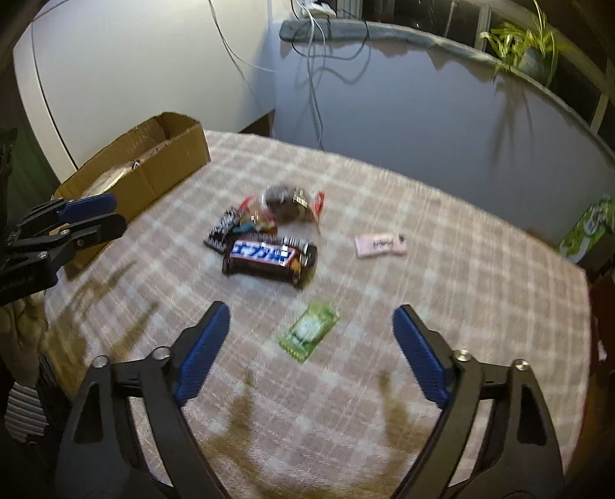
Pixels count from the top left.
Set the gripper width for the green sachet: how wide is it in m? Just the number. 0.025
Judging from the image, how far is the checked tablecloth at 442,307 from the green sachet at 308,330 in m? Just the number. 0.118
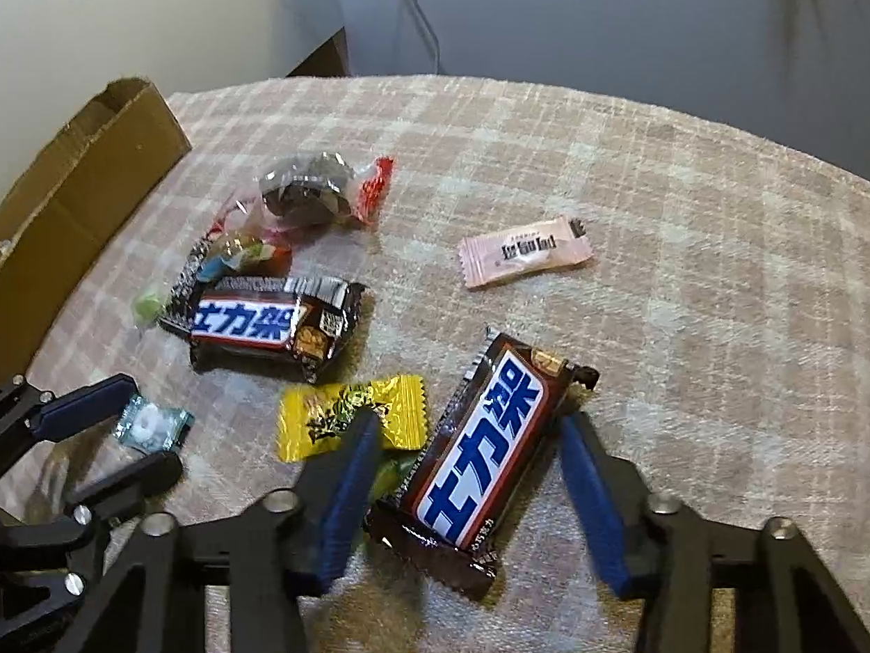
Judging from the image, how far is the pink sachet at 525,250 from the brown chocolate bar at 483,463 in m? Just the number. 0.081
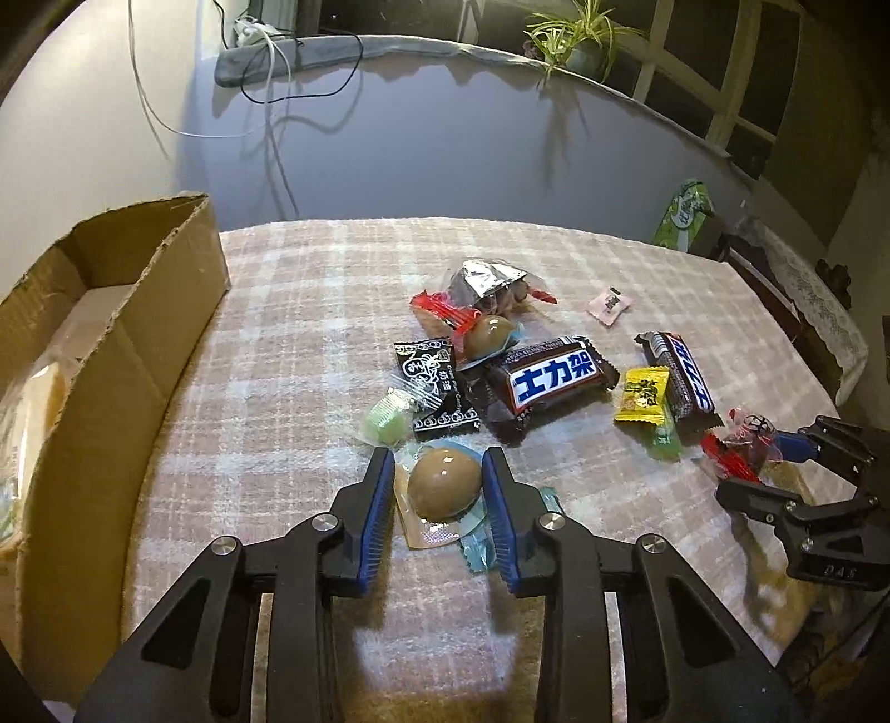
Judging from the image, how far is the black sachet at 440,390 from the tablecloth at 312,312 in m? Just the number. 0.089
